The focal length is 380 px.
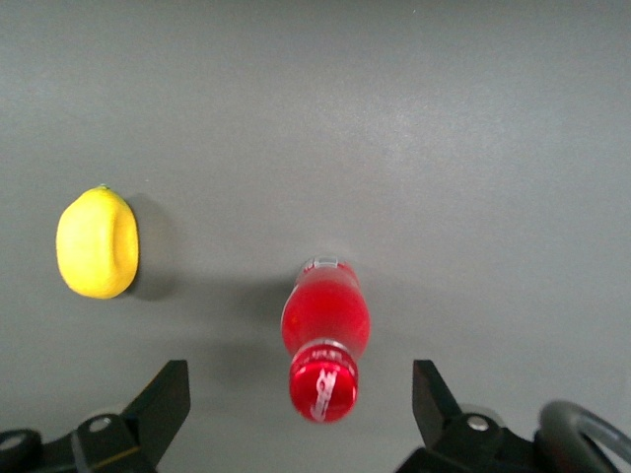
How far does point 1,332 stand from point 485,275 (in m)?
0.41

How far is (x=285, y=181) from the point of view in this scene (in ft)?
1.01

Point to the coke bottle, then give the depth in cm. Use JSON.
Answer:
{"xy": [324, 324], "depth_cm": 17.0}

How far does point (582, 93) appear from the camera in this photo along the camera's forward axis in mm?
299

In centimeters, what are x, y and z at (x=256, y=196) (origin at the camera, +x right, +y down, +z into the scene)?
(-5.1, -3.3, 30.9)

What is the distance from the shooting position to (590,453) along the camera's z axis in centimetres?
8.3

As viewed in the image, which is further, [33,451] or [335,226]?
[335,226]

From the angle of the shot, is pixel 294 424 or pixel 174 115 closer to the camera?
pixel 174 115

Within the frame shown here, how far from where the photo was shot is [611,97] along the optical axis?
30.0 centimetres

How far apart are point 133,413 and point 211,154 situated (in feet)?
0.77

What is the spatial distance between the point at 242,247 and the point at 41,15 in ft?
0.79

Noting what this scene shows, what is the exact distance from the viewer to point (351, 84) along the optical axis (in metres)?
0.30

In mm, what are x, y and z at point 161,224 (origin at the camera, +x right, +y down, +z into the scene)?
(-130, -11, 311)

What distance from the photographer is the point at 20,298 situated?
31.7 centimetres

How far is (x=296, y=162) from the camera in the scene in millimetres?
306

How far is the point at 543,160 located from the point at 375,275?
0.17 meters

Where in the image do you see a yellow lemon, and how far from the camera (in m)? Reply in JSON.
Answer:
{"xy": [98, 244], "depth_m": 0.269}

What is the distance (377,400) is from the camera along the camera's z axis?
0.33m

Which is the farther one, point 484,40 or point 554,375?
point 554,375
